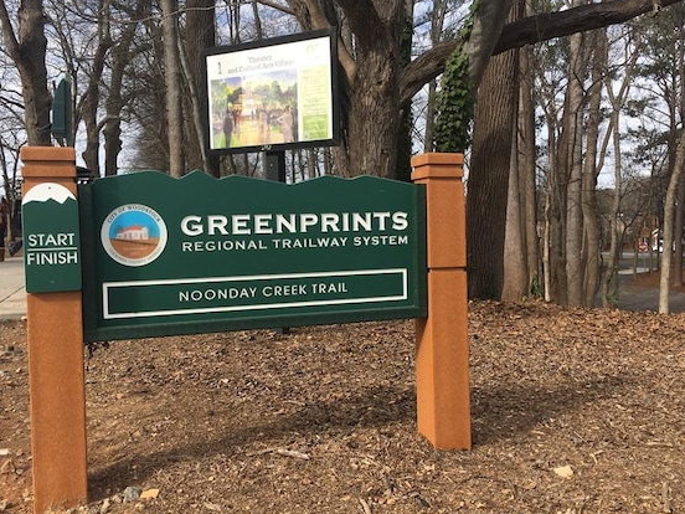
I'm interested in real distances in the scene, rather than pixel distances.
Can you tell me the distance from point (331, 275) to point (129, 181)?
46.1 inches

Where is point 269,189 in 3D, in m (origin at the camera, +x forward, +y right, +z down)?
(3.52, -0.39, -0.37)

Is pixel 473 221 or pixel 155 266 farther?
pixel 473 221

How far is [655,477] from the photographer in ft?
11.1

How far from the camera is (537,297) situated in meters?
13.1

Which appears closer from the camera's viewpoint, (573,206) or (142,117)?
(573,206)

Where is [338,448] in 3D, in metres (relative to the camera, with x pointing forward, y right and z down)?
(3.73, -0.02, 1.10)

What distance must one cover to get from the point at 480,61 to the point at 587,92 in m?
9.83

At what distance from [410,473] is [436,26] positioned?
19923 millimetres

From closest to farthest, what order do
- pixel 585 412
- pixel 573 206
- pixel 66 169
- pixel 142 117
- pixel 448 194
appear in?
pixel 66 169, pixel 448 194, pixel 585 412, pixel 573 206, pixel 142 117

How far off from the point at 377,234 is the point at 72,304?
5.40ft

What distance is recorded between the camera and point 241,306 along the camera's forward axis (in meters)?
3.47

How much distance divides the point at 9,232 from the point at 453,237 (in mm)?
27623

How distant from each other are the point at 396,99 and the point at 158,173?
170 inches

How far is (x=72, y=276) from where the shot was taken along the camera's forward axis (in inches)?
123

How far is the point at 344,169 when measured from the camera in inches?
302

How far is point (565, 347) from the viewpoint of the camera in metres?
6.47

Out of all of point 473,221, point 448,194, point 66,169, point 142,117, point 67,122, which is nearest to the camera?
point 66,169

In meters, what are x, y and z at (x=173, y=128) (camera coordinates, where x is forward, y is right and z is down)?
(9.09, -2.38, -1.81)

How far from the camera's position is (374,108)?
701 cm

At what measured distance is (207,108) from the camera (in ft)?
21.2

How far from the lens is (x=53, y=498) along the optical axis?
3.17 m

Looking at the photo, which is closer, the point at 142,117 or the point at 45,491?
the point at 45,491
